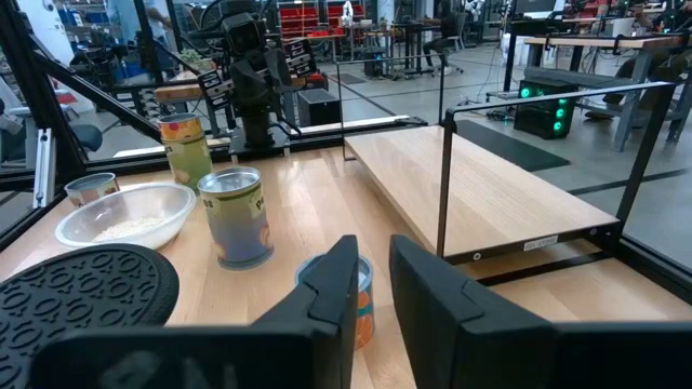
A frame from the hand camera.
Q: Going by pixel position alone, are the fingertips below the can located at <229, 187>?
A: yes
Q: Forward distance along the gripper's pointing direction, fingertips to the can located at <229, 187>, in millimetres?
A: 247
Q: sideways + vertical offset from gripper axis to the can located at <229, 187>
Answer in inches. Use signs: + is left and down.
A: 5.0, 2.5
